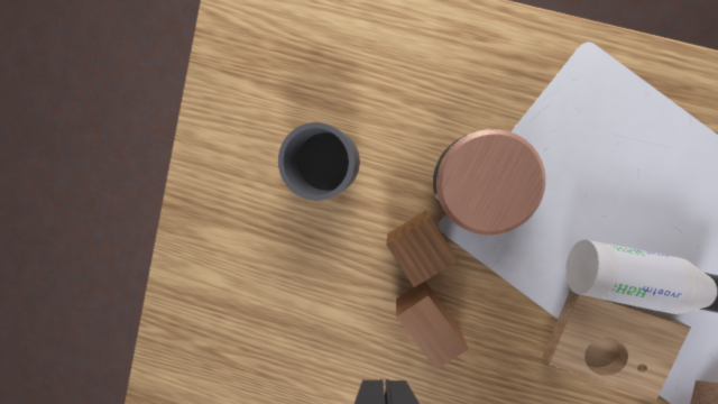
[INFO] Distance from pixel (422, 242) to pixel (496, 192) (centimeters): 7cm
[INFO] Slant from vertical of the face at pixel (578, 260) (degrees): 0 degrees
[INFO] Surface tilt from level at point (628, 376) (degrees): 0 degrees
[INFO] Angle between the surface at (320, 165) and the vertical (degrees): 90 degrees
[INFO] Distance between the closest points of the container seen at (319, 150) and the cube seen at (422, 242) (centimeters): 6cm
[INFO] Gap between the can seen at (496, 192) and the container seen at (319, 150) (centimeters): 7cm
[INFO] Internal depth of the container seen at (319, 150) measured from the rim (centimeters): 4cm
